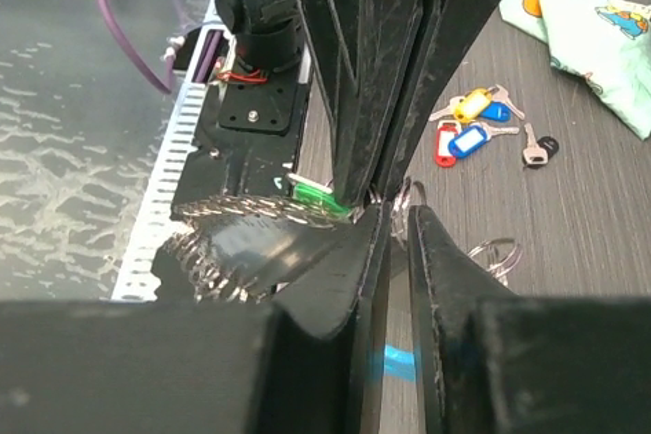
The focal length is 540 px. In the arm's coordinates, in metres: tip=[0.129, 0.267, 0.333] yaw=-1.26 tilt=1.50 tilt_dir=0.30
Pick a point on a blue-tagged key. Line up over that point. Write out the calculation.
Blue-tagged key: pixel (498, 113)
Going straight down, the gripper lands at: (345, 420)
Gap right in the image ≈ 0.146 m
Gap up in the image ≈ 0.300 m
Image right, in the arm's axes = (cos(yaw), sin(yaw)) = (cos(-1.26), sin(-1.26)) = (0.306, -0.952)
Image up, in the arm's axes = (-sin(yaw), cos(yaw)) = (0.952, 0.306)
Move = gap right · image right + gap up · image up = 0.146 · (0.306, -0.952) + 0.300 · (0.952, 0.306) = (0.330, -0.047) m
Goal = tip + move = (0.129, 0.267) + (0.330, -0.047) = (0.459, 0.220) m
Length of the move = √(0.330² + (-0.047)²) = 0.333 m
Lined up to begin with (within 0.02 m)? 0.333 ≥ 0.02, so no
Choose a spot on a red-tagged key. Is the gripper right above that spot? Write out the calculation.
Red-tagged key: pixel (449, 130)
Going straight down, the gripper lands at: (345, 420)
Gap right in the image ≈ 0.090 m
Gap up in the image ≈ 0.274 m
Image right, in the arm's axes = (cos(yaw), sin(yaw)) = (cos(-1.26), sin(-1.26)) = (0.306, -0.952)
Image up, in the arm's axes = (-sin(yaw), cos(yaw)) = (0.952, 0.306)
Move = gap right · image right + gap up · image up = 0.090 · (0.306, -0.952) + 0.274 · (0.952, 0.306) = (0.288, -0.002) m
Goal = tip + move = (0.129, 0.267) + (0.288, -0.002) = (0.417, 0.265) m
Length of the move = √(0.288² + (-0.002)²) = 0.288 m
Lined up (within 0.02 m)? 0.288 ≥ 0.02, so no
